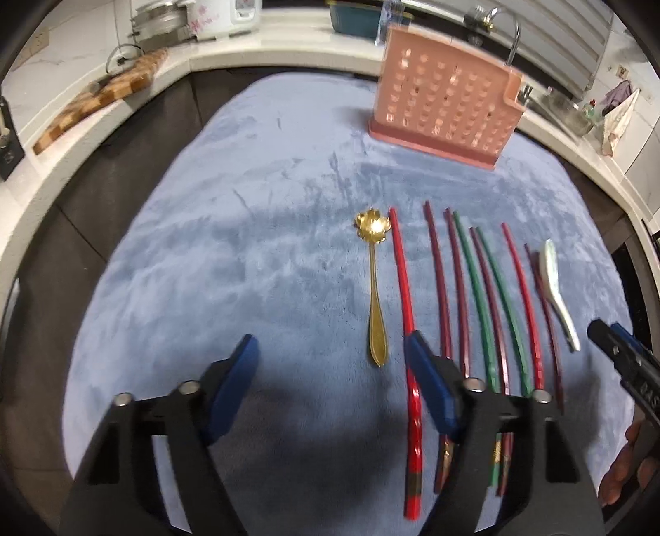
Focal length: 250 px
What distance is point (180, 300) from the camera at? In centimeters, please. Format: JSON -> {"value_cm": 15.1}
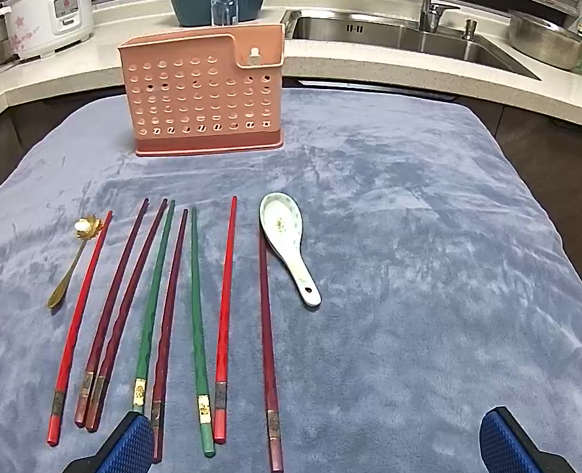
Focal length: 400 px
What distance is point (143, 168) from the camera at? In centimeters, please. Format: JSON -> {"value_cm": 45.9}
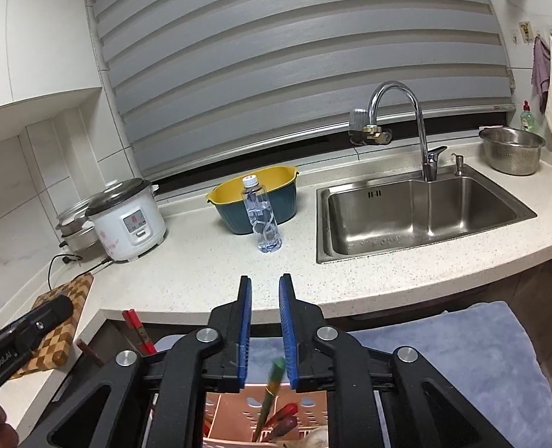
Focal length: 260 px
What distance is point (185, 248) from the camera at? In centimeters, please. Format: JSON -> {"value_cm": 75.5}
